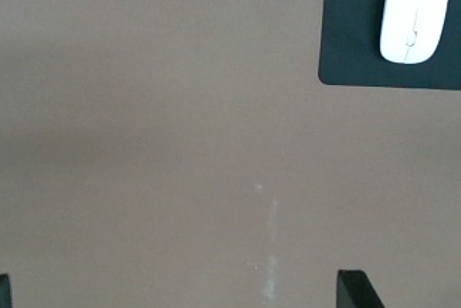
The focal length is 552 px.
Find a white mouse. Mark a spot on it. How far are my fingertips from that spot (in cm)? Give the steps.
Where the fingertips would meet: pixel (176, 282), depth ~ 16.4 cm
White mouse: pixel (413, 3), depth ~ 51.5 cm
Forward = object depth - fingertip depth = 51.5 - 16.4 = 35.1 cm
Right of the fingertips ~ 20.0 cm
Down from the fingertips ~ -12.9 cm
Straight-line distance = sqrt(forward**2 + right**2 + down**2) = sqrt(35.1**2 + 20.0**2 + (-12.9)**2) = 42.4 cm
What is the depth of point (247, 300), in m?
0.602
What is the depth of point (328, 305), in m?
0.604
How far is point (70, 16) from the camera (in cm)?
53.8
